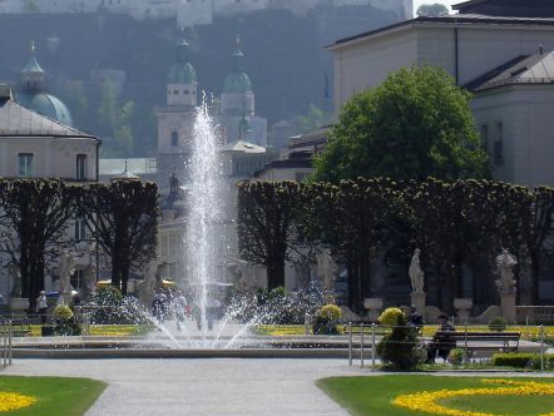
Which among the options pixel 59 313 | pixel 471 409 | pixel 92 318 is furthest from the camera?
pixel 92 318

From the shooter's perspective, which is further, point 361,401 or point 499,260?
point 499,260

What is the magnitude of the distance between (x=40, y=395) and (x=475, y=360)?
14.5 meters

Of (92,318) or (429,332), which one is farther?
(92,318)

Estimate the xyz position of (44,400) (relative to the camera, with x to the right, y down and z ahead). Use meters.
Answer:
(-3.53, 2.92, 32.34)

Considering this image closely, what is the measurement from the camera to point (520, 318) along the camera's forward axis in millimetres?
74884

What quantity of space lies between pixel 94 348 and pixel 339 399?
55.4 feet

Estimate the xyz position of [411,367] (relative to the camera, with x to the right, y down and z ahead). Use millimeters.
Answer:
(2575, 3056, 41036)

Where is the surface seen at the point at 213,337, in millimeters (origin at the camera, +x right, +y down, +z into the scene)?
(-1722, 3528, 58128)

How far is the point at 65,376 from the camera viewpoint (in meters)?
38.9

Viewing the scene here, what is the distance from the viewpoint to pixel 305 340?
53423mm

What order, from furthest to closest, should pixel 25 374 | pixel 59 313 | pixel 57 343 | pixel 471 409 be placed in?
pixel 59 313 > pixel 57 343 > pixel 25 374 > pixel 471 409

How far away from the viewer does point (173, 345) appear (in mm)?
51684

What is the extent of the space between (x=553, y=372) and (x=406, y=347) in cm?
280

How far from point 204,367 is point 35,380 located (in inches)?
201

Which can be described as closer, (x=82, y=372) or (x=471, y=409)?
(x=471, y=409)

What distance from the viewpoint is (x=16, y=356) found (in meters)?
46.5

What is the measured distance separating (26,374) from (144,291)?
37.0m

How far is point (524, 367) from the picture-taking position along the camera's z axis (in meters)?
42.3

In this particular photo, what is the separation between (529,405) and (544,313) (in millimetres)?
44350

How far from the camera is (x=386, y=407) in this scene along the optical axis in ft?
100

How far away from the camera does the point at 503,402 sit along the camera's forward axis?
1274 inches

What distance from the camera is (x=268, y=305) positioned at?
73.4m
